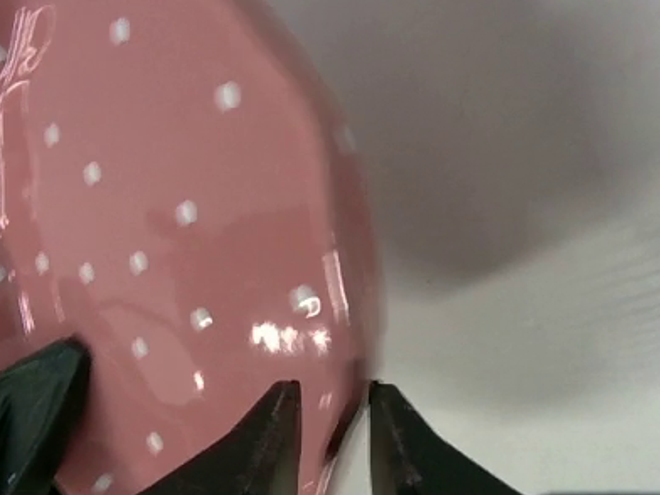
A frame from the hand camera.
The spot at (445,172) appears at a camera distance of 8.1 in.
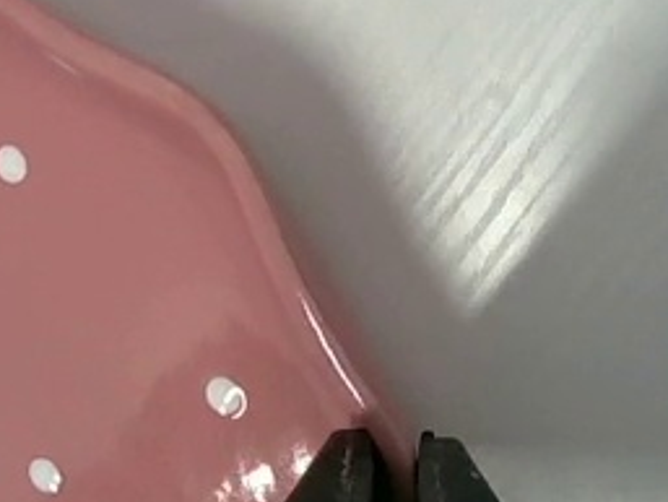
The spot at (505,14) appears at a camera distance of 5.3 in.
